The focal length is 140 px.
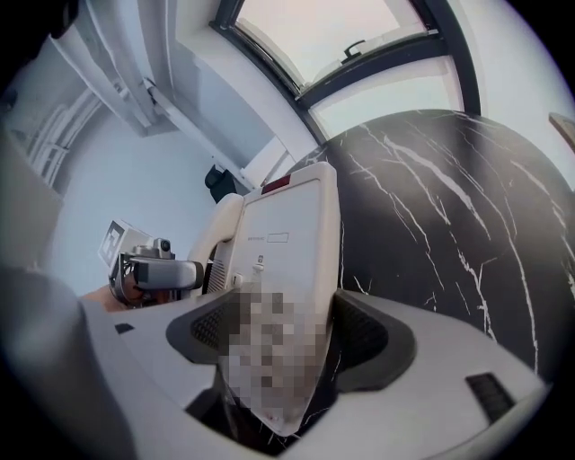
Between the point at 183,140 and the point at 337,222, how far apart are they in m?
1.95

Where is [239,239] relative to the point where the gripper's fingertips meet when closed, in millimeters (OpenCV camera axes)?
(-39, -41, 16)

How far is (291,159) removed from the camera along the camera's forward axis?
75.0 cm

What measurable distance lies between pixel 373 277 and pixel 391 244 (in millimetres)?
46

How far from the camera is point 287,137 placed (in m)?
0.74

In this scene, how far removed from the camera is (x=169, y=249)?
173mm

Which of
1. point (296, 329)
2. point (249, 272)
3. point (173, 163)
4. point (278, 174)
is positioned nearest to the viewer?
point (296, 329)

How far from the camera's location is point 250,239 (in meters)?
0.12

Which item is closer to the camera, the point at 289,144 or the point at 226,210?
the point at 226,210

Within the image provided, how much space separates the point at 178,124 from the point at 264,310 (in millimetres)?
1666

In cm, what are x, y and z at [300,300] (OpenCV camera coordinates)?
(0.7, 4.4, 7.5)

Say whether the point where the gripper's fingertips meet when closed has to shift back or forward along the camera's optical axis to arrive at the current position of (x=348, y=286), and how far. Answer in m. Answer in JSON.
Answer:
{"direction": "forward", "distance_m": 0.046}

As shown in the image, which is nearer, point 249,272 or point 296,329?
point 296,329

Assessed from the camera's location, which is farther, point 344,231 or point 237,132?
point 237,132

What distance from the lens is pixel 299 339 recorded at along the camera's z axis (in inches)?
2.63

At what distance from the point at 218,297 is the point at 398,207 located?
22.7 cm

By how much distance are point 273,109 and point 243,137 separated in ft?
1.24

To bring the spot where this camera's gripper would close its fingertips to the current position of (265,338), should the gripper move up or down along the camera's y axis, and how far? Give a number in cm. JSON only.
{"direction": "down", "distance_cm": 2.2}

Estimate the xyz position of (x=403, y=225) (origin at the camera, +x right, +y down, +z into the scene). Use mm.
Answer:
(148, -2, 145)

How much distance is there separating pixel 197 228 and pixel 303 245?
72.06 inches

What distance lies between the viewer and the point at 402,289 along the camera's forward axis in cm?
11.0

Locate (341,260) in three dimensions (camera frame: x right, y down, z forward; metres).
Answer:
(0.073, 0.046, 0.179)

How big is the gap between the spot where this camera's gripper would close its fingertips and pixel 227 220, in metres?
0.10

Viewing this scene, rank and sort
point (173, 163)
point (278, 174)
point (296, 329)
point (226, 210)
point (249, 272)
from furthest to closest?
point (173, 163) > point (278, 174) > point (226, 210) > point (249, 272) > point (296, 329)

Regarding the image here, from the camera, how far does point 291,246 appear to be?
0.304 ft

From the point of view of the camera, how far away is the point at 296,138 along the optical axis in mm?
805

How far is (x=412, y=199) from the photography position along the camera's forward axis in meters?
0.15
